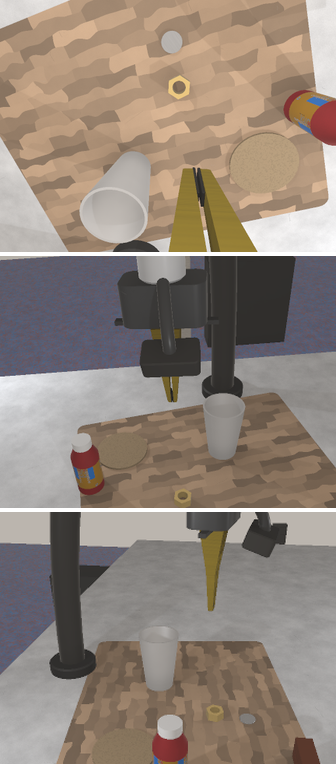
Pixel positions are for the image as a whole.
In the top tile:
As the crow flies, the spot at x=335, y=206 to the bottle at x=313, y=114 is 195 millimetres.
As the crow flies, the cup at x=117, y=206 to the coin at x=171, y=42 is 214 millimetres.
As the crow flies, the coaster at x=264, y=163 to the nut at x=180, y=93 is 153 millimetres.
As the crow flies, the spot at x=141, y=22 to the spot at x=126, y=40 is 29 millimetres.
